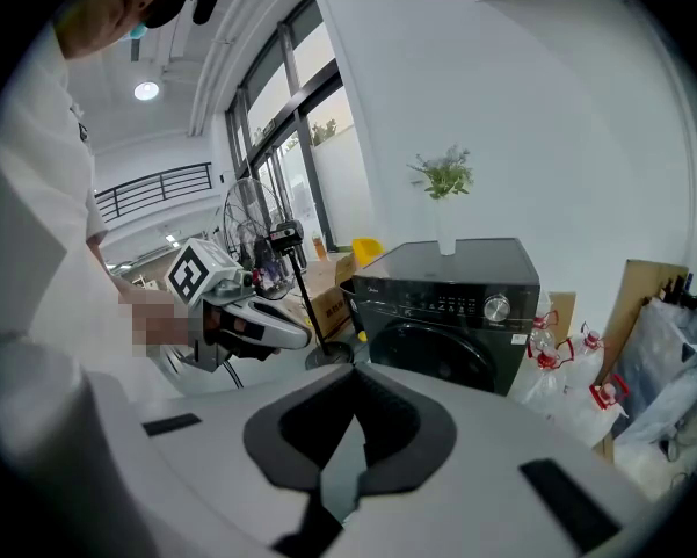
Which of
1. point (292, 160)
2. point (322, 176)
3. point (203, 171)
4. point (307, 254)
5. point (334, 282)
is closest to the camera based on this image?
point (334, 282)

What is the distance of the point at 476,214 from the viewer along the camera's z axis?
2.700ft

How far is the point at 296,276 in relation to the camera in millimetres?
1130

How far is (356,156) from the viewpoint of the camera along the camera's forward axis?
1.471 meters

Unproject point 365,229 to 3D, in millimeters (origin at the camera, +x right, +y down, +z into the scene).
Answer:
(175, -507, 1740)

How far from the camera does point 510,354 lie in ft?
1.151

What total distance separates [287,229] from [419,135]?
3.262 feet

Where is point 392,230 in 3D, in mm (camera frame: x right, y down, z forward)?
(324, -361, 1249)

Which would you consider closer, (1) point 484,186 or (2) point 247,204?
(1) point 484,186

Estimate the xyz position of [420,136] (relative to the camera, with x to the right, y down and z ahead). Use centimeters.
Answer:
(42.6, -86.1, 84.0)

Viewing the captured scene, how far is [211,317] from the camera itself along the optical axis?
17.2cm

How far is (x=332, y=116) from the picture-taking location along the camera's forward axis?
58.19 inches

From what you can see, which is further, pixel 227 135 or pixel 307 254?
pixel 227 135

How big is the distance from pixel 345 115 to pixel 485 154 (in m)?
1.429

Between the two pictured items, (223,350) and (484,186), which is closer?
(223,350)

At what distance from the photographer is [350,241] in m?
1.967

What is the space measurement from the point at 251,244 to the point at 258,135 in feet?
6.229

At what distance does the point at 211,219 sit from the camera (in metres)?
3.975

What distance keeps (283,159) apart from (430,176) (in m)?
2.555

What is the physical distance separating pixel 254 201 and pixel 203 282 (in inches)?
147.13

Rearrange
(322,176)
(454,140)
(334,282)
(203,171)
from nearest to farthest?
(454,140), (334,282), (322,176), (203,171)

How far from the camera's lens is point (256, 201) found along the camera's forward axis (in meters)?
3.042

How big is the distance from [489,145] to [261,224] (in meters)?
3.453
